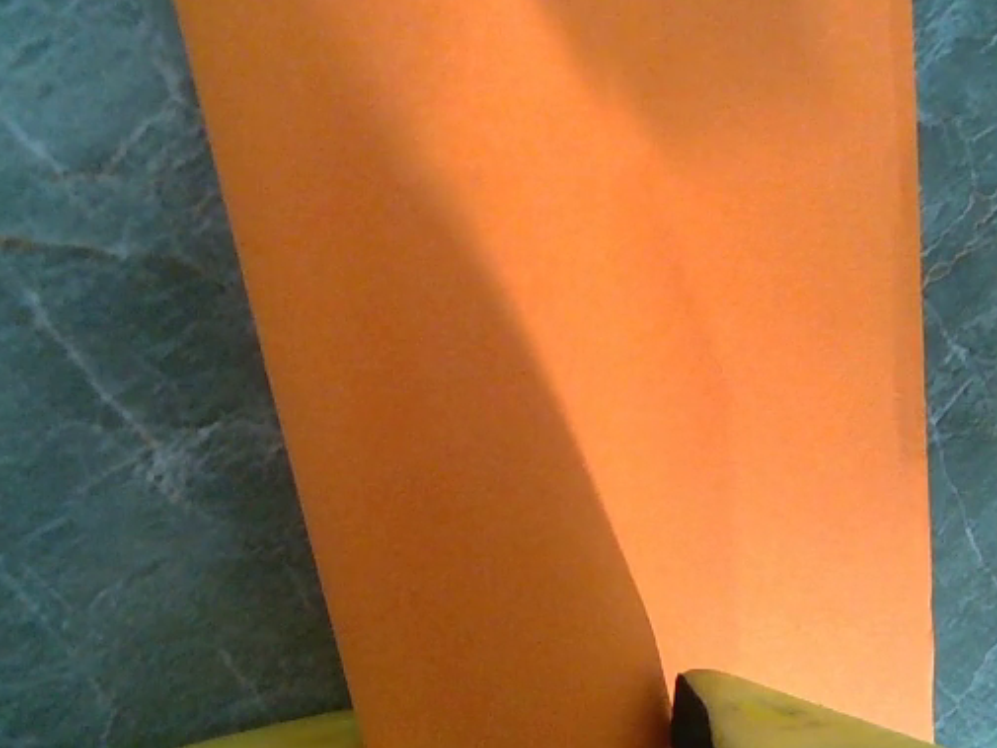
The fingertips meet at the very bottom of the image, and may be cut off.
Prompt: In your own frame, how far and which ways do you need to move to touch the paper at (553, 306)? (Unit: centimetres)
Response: 0.2 cm right, 4.8 cm up and 0.9 cm forward

